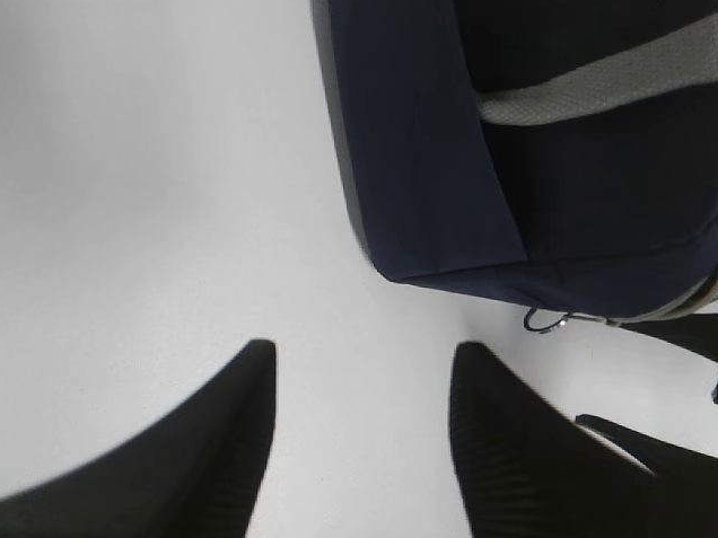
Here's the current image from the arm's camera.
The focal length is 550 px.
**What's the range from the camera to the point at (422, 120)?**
219 millimeters.

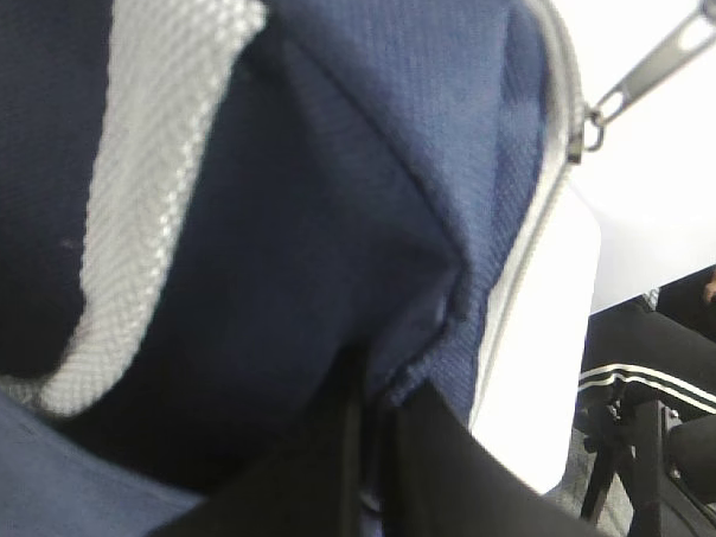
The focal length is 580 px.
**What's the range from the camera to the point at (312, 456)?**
78 millimeters.

